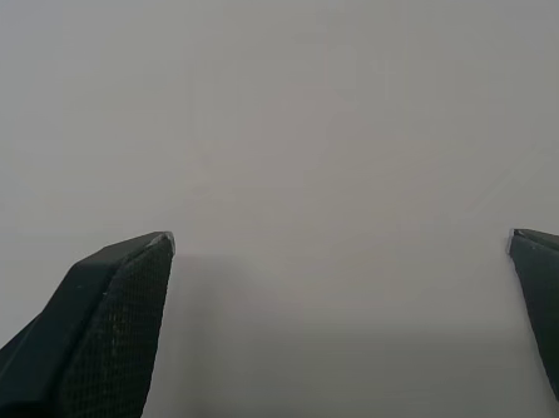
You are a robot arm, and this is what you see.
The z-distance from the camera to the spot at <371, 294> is 10 centimeters.
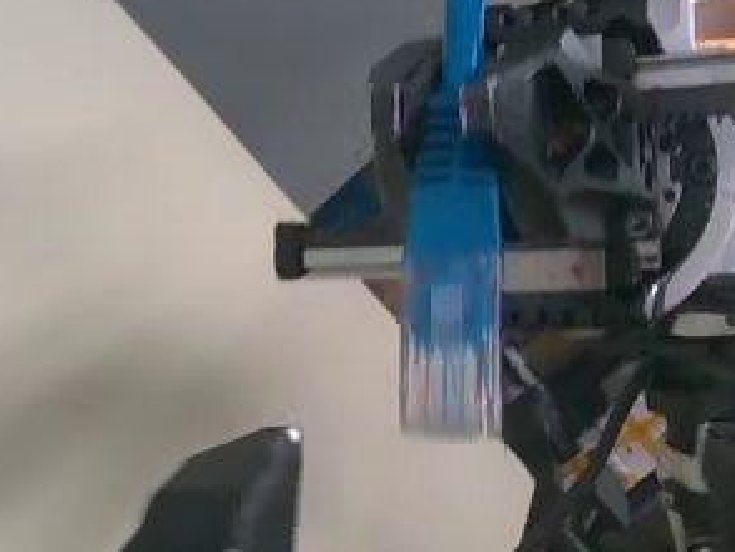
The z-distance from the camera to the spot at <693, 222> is 18 centimeters.
